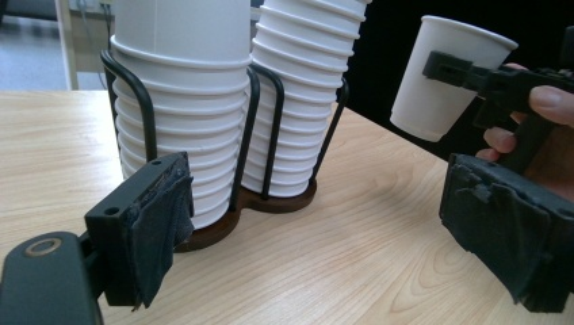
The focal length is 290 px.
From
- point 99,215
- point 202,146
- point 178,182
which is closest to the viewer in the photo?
point 99,215

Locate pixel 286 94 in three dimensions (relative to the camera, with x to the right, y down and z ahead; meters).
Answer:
(0.000, -0.055, 0.237)

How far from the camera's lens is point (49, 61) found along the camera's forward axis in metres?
2.217

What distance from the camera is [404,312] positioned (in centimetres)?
22.0

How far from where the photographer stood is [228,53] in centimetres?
17.2

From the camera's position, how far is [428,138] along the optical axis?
311mm

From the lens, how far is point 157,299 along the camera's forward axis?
0.187 metres

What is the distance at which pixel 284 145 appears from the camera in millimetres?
260

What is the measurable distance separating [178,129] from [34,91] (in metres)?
0.364

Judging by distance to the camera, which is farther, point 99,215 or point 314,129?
point 314,129

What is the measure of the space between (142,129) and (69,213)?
117 mm

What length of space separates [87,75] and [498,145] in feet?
5.676

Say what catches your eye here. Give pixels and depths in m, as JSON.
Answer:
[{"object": "holder", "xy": [251, 197], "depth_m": 0.281}, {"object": "held cup", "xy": [424, 102], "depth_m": 0.294}]

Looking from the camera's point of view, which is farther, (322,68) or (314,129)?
(314,129)

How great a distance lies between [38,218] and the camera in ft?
0.725

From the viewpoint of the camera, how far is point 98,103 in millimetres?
408

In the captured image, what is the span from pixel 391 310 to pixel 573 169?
7.64 inches

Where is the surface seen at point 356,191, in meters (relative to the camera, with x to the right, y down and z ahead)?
(0.084, 0.035, 0.355)
